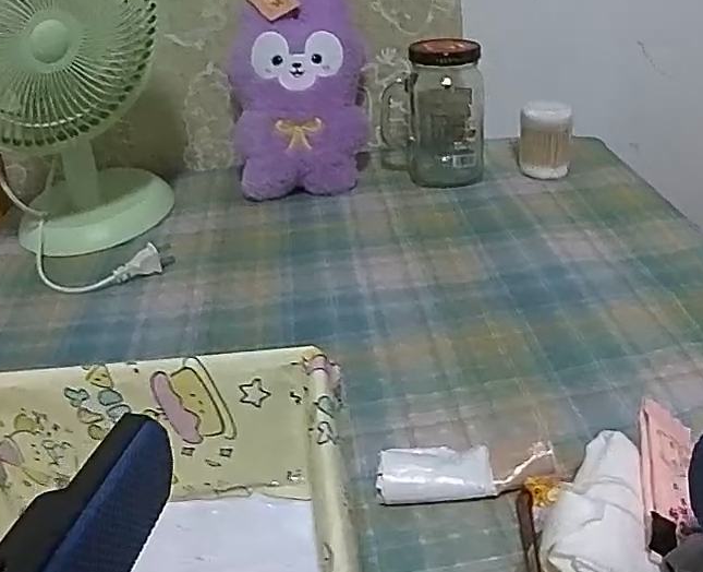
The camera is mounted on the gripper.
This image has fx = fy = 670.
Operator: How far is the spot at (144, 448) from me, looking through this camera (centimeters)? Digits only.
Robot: 11.1
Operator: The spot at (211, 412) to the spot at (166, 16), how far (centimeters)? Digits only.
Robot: 52.2
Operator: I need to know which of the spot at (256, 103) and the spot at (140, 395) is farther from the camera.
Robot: spot at (256, 103)
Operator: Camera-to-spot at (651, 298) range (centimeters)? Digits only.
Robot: 47.6
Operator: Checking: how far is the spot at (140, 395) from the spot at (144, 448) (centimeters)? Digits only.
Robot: 20.0
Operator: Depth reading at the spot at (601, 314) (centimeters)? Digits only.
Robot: 46.4
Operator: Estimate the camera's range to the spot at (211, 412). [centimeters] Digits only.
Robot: 30.6
